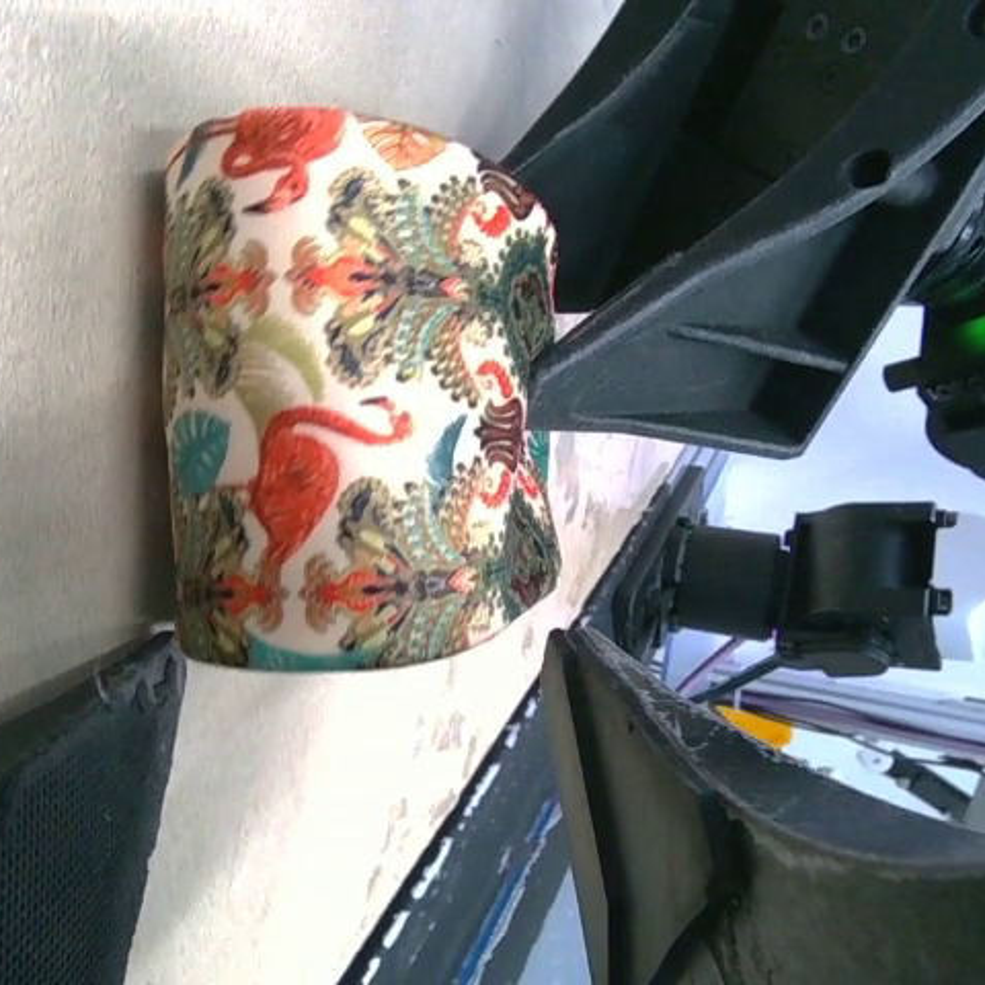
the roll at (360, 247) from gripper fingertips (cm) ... 7
